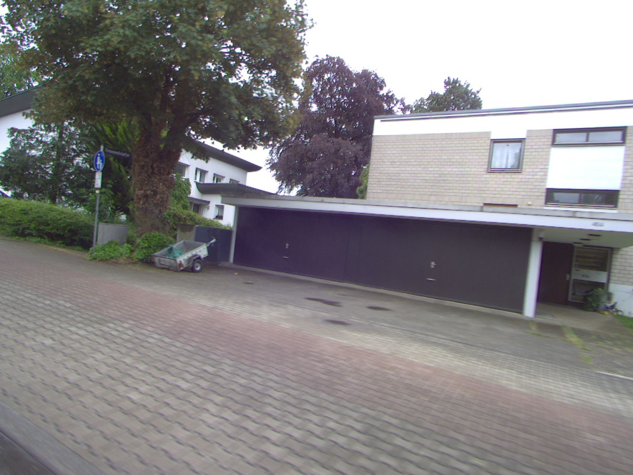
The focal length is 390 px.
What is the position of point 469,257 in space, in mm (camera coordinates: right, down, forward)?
(4280, 550, 11049)

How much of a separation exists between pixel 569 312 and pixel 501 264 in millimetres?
3844

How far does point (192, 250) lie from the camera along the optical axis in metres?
11.4

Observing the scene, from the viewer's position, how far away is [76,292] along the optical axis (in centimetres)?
653

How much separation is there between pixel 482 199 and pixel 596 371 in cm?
1148

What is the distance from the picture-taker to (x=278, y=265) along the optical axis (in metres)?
14.2

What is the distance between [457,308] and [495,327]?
2121 millimetres

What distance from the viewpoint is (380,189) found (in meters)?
18.3

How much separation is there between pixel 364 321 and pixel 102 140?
15.8 meters

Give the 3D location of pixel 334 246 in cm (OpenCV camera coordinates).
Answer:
(59, 28, 1314)

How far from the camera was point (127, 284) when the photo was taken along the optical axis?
308 inches

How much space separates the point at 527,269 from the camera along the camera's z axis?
1036cm

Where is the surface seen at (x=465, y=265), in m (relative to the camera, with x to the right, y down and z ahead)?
(4.18, 0.76, 11.06)

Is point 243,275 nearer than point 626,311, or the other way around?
point 243,275

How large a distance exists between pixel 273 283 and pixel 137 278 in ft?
12.0

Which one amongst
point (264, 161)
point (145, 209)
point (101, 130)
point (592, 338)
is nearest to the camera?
point (592, 338)

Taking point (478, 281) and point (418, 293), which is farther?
point (418, 293)

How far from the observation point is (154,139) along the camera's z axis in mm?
12070

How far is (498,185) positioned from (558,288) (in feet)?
14.4

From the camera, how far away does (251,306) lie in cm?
715

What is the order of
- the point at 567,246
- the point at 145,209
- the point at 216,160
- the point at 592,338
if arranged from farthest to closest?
1. the point at 216,160
2. the point at 567,246
3. the point at 145,209
4. the point at 592,338

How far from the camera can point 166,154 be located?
1257 centimetres

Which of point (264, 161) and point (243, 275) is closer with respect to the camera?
point (243, 275)
